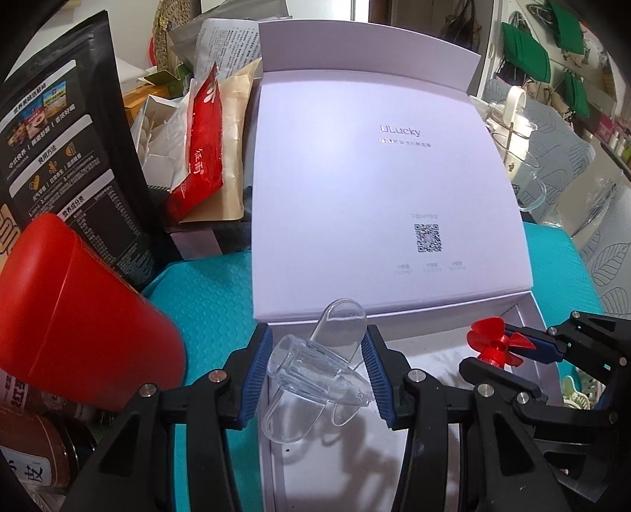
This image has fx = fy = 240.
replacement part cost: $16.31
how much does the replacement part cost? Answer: $16.31
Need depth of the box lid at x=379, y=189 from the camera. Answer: Somewhere near 149 mm.
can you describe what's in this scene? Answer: a pale open box sits on a teal surface, with black gripper arms reaching in from the bottom around a clear plastic piece. there's a red rounded container and a black printed pouch on the left, plus some packets and papers behind them. in the background on the right there are leaf-patterned chairs and some green things hanging up.
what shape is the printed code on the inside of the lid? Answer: a square
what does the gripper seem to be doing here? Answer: it looks like it's moving a clear plastic piece into or out of an open box.
